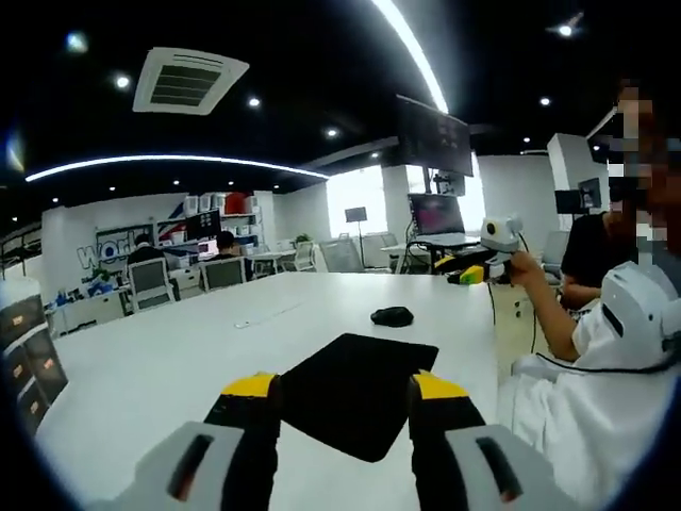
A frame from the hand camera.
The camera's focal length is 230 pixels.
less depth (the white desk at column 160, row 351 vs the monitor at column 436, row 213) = The white desk
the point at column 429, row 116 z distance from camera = 86.9 cm
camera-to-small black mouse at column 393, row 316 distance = 48.9 cm
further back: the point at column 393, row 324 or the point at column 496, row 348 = The point at column 393, row 324
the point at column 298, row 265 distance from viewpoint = 385.9 cm
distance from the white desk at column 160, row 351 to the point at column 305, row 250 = 372.5 cm
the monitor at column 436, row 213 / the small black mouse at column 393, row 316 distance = 80.3 cm
